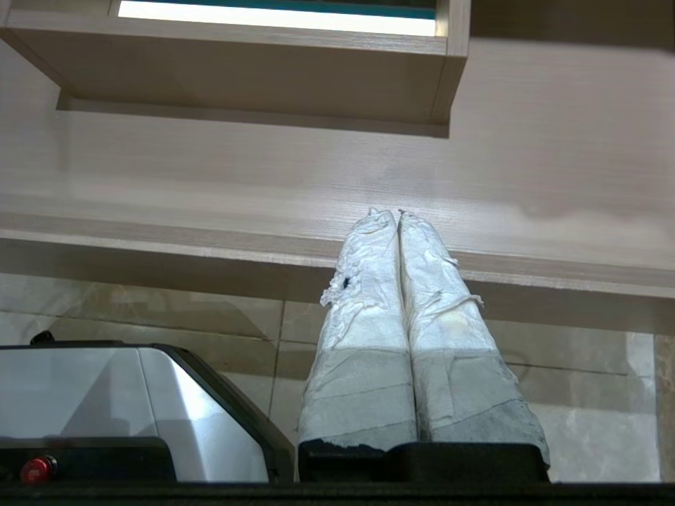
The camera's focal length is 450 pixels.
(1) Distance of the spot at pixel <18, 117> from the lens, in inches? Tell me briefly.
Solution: In this image, the depth of the spot at pixel <18, 117> is roughly 20.4 in.
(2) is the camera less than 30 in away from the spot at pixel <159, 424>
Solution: Yes
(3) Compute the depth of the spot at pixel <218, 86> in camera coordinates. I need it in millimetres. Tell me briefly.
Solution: The spot at pixel <218, 86> has a depth from the camera of 455 mm.
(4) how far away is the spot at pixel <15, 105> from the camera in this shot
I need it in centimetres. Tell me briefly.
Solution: The spot at pixel <15, 105> sits 52.1 cm from the camera.
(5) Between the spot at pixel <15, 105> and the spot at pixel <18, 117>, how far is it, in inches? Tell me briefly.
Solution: The spot at pixel <18, 117> and the spot at pixel <15, 105> are 0.6 in apart.
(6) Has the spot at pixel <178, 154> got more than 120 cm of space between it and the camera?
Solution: No
